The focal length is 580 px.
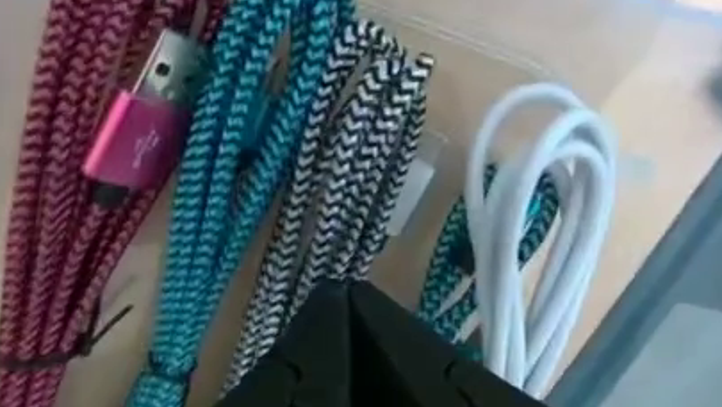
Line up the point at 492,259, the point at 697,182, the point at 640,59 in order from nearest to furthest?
the point at 492,259 → the point at 640,59 → the point at 697,182

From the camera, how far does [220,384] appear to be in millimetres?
133

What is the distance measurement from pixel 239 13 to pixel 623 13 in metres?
0.107

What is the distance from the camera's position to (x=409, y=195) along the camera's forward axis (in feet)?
0.432

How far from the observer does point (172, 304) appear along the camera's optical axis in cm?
11.3

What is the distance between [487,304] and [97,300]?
0.274ft

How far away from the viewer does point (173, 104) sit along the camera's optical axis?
0.338 feet

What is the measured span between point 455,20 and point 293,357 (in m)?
0.098

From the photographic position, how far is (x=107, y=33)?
0.097 m

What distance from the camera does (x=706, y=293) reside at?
207 millimetres

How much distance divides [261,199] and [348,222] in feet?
0.062

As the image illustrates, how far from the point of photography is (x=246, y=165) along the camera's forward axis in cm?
11.0

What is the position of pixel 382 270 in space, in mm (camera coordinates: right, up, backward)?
(5, -16, -140)

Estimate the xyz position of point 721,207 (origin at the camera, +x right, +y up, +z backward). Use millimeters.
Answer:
(111, -1, -194)

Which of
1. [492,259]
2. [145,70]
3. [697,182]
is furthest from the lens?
[697,182]

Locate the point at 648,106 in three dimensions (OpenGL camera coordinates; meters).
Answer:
(0.079, 0.027, -0.171)

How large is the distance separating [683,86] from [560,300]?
0.245ft

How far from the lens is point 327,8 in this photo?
106mm

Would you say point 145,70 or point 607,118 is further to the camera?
point 607,118

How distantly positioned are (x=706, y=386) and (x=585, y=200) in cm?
12.2

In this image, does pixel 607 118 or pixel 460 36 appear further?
pixel 607 118

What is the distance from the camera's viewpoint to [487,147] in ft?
0.464

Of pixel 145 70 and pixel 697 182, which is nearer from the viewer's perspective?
pixel 145 70
